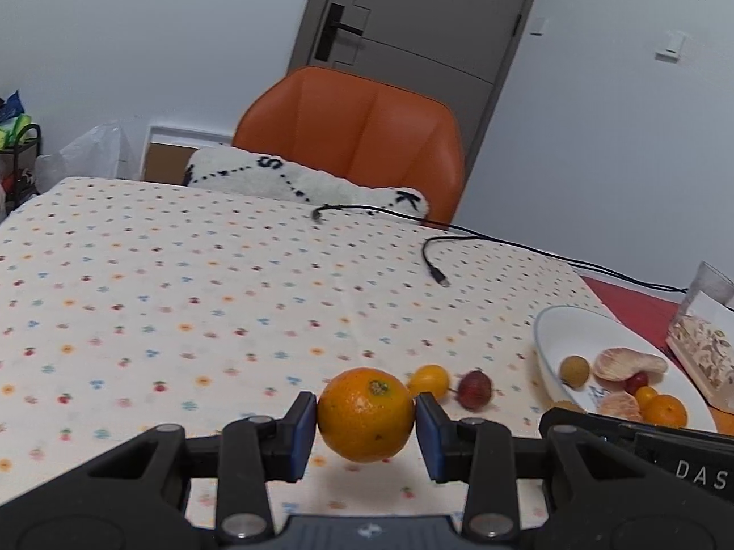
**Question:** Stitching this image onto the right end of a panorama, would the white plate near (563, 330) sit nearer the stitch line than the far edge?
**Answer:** No

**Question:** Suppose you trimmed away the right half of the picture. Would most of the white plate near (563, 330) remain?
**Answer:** No

